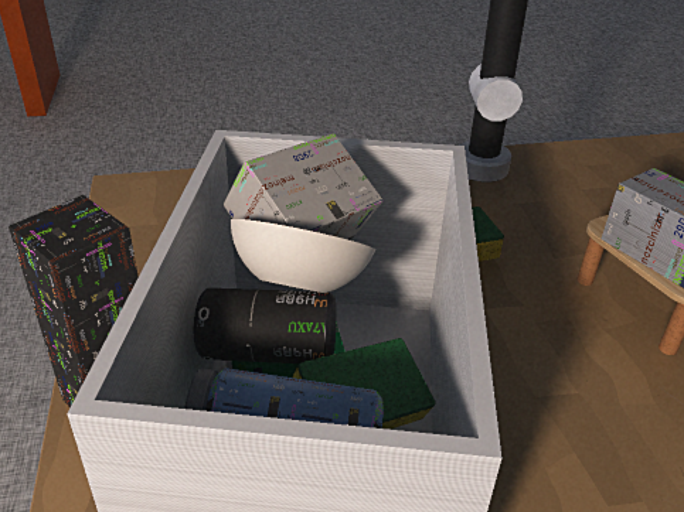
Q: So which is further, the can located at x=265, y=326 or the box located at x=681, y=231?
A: The box.
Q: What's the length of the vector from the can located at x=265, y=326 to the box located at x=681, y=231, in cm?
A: Approx. 44.7 centimeters.
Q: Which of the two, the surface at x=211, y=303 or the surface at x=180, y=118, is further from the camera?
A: The surface at x=180, y=118.
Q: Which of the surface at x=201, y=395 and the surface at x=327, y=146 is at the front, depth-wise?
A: The surface at x=201, y=395.
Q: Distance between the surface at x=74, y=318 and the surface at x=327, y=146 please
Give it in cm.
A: Approx. 27.0 centimeters.
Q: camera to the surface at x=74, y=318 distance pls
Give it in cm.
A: Approx. 56.5 centimeters.
